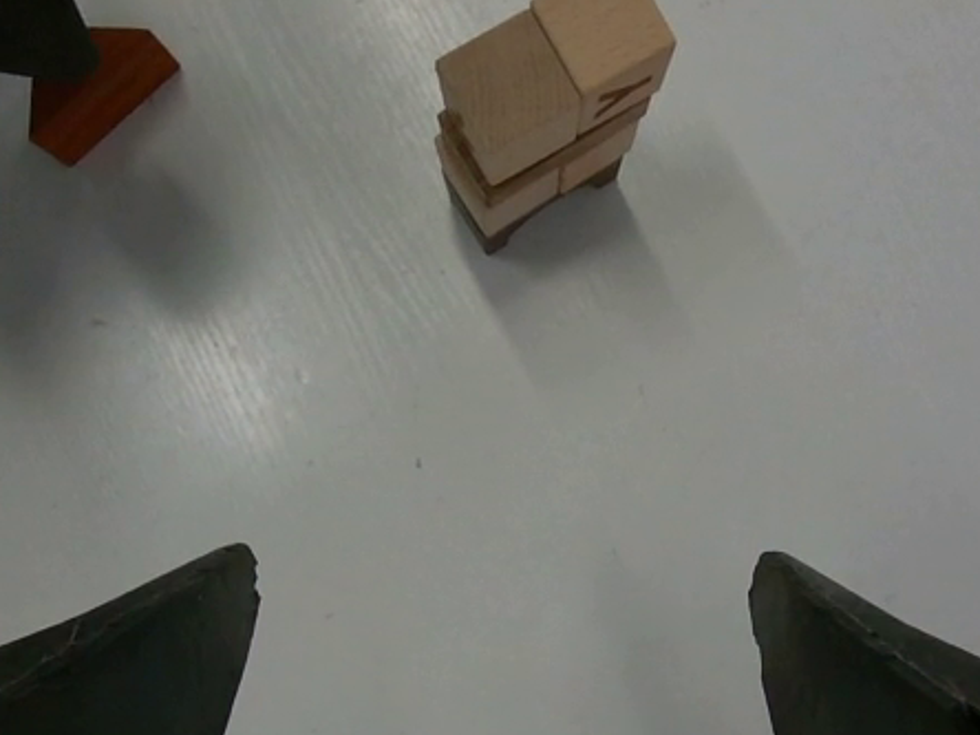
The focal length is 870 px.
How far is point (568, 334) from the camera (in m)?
0.335
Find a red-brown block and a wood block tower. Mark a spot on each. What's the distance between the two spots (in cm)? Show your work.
Red-brown block: pixel (69, 113), depth ≈ 31.1 cm
Wood block tower: pixel (546, 93), depth ≈ 23.3 cm
Difference across the image ≈ 17.3 cm
Depth difference = 31.1 − 23.3 = 7.8 cm
Distance = √(difference across the image² + depth difference²) = √(17.3² + 7.8²) = 19.0 cm
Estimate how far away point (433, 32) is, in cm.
33.6
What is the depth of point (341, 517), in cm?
33.5
